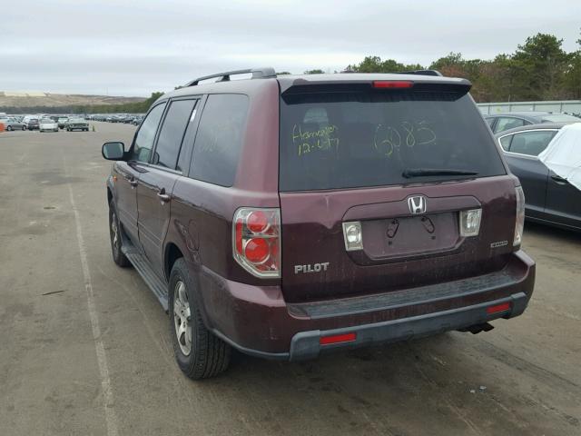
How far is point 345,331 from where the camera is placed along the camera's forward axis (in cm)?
286

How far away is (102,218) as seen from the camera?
933 cm

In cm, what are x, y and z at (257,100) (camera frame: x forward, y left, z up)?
(304, 18, 64)

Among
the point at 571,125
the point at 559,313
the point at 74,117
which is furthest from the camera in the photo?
the point at 74,117

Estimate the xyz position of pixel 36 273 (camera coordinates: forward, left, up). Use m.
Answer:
(6.12, 2.78, -0.61)

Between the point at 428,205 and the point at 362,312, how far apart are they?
70 centimetres

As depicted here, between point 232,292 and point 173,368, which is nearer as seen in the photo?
point 232,292

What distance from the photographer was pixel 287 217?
2818mm

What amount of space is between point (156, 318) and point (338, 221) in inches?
99.4

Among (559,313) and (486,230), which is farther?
(559,313)

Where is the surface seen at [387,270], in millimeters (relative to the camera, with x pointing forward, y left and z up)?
(3023, -523, -282)

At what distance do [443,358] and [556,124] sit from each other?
504 centimetres

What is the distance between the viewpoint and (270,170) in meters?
2.88

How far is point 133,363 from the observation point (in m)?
3.97

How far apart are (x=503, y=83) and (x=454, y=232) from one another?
176 feet

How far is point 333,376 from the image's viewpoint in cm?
377

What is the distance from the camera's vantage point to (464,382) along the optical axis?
3.66m

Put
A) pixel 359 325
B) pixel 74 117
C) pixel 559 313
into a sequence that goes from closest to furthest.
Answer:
pixel 359 325 < pixel 559 313 < pixel 74 117

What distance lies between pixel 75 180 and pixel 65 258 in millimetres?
8476

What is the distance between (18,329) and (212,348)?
2.08 metres

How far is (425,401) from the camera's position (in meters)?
3.43

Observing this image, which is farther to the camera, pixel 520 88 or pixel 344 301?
pixel 520 88

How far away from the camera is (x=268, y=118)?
296cm
